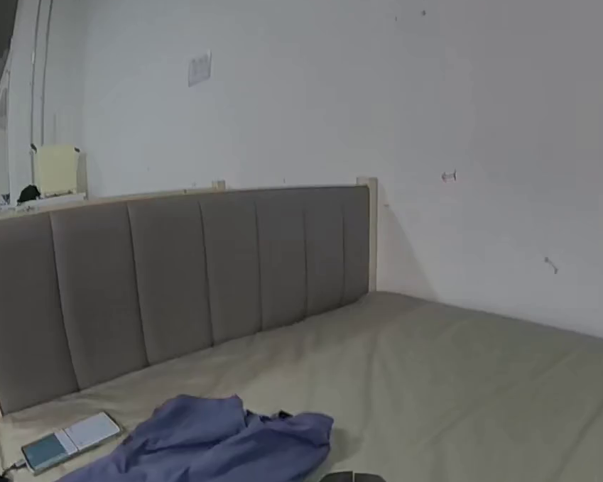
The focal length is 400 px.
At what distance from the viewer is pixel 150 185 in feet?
8.664

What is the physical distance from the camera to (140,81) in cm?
262.9

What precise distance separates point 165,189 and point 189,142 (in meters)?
0.409

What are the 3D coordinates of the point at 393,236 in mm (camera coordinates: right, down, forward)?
(307, -20, 1341)

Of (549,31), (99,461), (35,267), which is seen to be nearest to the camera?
(99,461)

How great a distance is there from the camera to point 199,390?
0.698m

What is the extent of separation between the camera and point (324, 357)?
2.714ft

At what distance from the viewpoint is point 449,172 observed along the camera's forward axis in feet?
3.860

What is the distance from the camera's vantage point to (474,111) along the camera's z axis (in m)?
1.093

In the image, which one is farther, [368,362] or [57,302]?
[368,362]

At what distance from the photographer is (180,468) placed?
464 millimetres

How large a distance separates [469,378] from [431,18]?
109.2 centimetres

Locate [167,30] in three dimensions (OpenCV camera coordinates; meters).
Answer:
(-0.863, -1.359, 2.319)

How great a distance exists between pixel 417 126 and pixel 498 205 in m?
0.364

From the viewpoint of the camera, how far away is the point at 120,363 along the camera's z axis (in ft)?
2.478

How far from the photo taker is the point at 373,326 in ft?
3.301

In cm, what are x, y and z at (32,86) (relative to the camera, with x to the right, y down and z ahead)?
(-276.6, -167.3, 345.8)

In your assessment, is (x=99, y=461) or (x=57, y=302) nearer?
(x=99, y=461)

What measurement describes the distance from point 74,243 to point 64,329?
0.160 metres

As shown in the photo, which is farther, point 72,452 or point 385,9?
point 385,9

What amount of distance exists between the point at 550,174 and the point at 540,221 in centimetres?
13.2

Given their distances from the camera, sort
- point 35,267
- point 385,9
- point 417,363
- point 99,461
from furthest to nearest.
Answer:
point 385,9 > point 417,363 > point 35,267 > point 99,461

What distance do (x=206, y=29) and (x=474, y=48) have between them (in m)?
1.501
